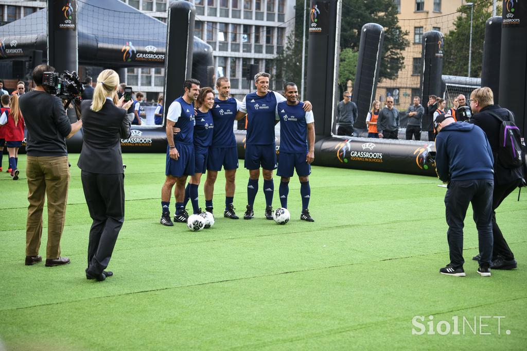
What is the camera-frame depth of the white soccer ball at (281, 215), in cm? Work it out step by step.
Opposite edges: (273, 215), (290, 215)
Physical span across the line of sight ≈ 22.5 cm
Span in pixels = 290 - 273 = 17 px
Focal length ≈ 660 px
Depth = focal length × physical span / span in pixels = 660 × 22.5 / 17 = 873.5 cm
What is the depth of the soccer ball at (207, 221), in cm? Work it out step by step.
Opposite edges: (204, 212), (209, 228)
Physical span across the line of sight ≈ 21.2 cm
Span in pixels = √((209 - 204)² + (228 - 212)²) = 17 px
Depth = focal length × physical span / span in pixels = 660 × 21.2 / 17 = 823.1 cm
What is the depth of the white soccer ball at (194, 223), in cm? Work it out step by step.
Opposite edges: (186, 222), (205, 222)
Physical span across the line of sight ≈ 22.6 cm
Span in pixels = 205 - 186 = 19 px
Depth = focal length × physical span / span in pixels = 660 × 22.6 / 19 = 785.1 cm
